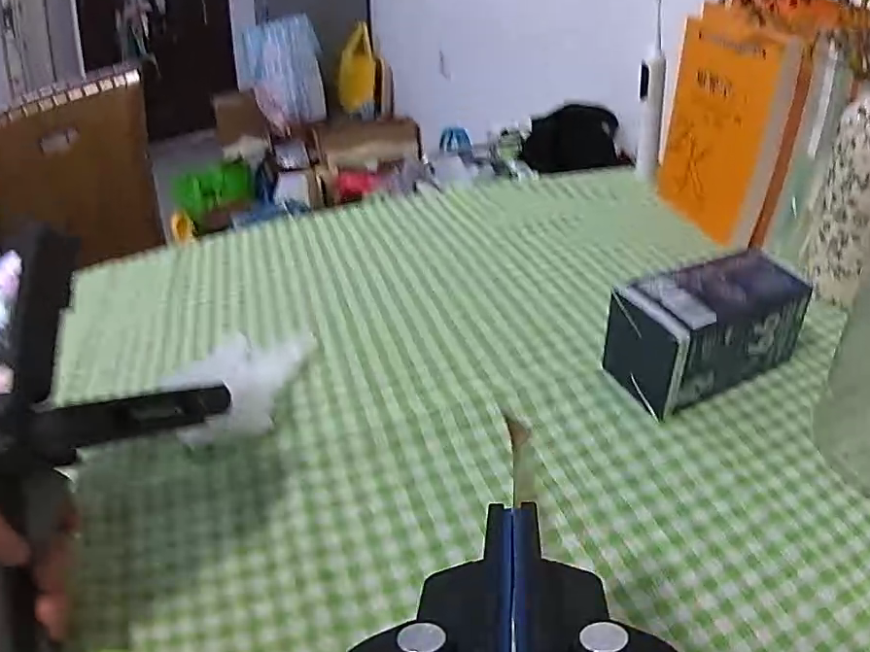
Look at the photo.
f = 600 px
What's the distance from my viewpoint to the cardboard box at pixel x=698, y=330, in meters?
0.310 meters
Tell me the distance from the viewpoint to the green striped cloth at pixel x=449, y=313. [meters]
0.430 meters
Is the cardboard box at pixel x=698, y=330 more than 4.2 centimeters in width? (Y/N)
Y
